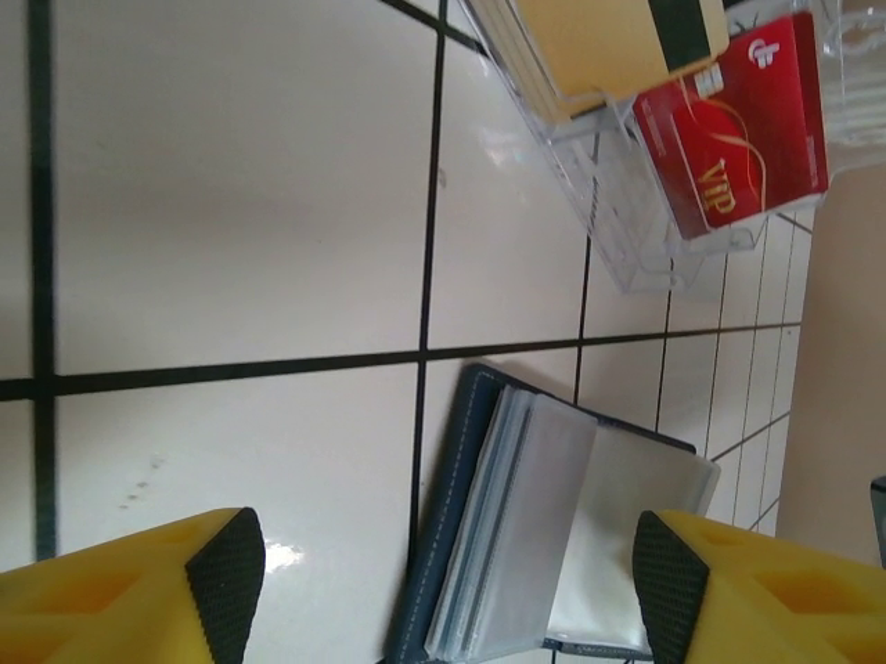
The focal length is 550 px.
the tan card at pixel x=609, y=42 lateral side vs the fingertips ... Right
Own-frame vertical TCP shift toward the tan card at pixel x=609, y=42 ... Up
